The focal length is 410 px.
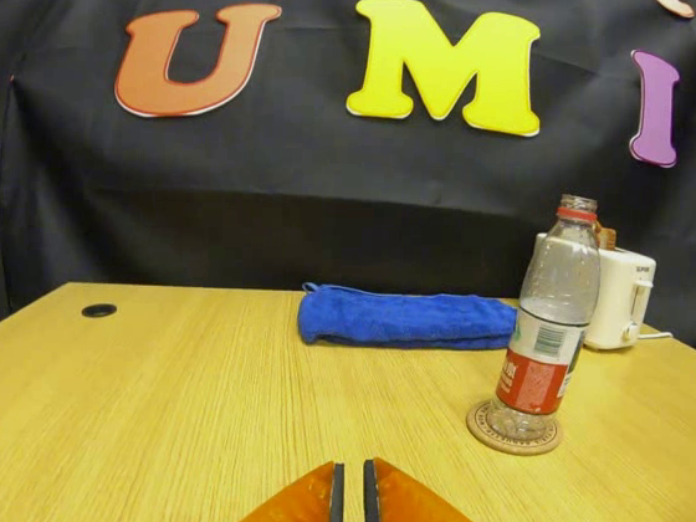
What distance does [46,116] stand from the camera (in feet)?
1.833

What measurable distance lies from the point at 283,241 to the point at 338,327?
0.736ft

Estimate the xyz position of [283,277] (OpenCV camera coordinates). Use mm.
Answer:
(-106, 30, 652)

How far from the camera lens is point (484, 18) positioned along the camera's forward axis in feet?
1.885

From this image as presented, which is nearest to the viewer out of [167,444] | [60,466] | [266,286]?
[60,466]

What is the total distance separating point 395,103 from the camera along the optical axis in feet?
1.996

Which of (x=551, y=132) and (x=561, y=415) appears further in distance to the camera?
(x=551, y=132)

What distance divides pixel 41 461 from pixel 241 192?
51.5 cm

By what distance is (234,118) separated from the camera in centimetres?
60.1

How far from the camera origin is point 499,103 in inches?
23.81

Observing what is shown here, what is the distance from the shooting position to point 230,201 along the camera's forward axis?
61.5 cm

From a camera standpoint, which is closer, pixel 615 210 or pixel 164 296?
pixel 164 296

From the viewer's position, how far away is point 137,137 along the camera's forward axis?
0.593 meters

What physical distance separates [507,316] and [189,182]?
0.544 meters

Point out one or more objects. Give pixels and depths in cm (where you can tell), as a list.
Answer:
- folded blue towel (407, 318): 49.7 cm
- round coaster (515, 446): 26.1 cm
- white toaster (623, 297): 43.8 cm
- water bottle (548, 334)

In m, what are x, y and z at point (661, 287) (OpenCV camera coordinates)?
(0.691, 0.044, 0.678)

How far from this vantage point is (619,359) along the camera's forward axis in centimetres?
44.1

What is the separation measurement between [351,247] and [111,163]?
458mm
